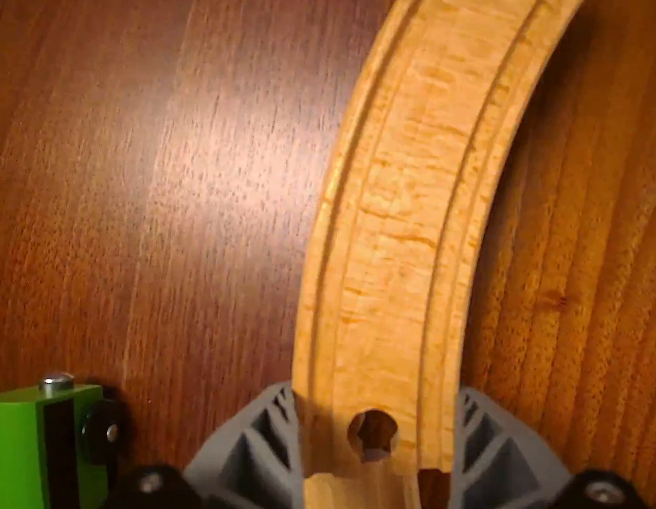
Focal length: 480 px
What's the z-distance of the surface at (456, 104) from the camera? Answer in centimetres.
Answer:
10.9 cm
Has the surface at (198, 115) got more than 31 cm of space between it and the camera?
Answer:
No
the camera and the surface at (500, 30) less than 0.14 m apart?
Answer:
Yes
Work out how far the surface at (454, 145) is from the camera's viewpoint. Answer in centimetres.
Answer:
11.0 cm
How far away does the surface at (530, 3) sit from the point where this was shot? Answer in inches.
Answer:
4.2 in
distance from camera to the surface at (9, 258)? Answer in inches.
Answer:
6.5 in
